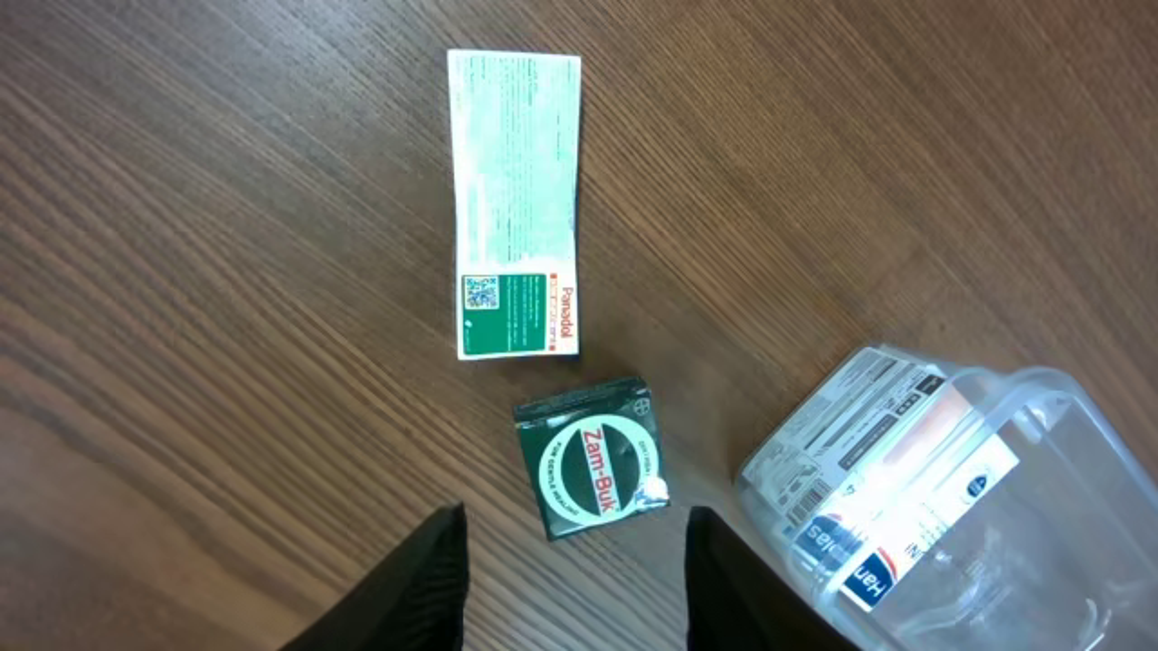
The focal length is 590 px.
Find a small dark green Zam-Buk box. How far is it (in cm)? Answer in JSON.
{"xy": [588, 433], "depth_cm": 26.0}
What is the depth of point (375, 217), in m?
0.251
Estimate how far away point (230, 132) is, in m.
0.234
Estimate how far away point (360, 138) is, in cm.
24.3
